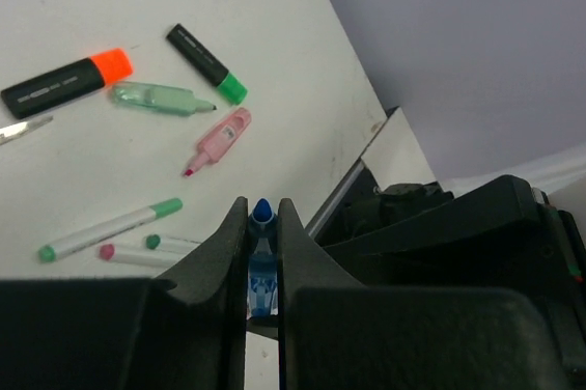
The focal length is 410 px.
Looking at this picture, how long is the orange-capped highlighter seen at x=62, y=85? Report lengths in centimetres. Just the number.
10.5
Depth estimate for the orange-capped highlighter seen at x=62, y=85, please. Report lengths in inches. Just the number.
12.4
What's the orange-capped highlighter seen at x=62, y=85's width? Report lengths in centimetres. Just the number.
2.5
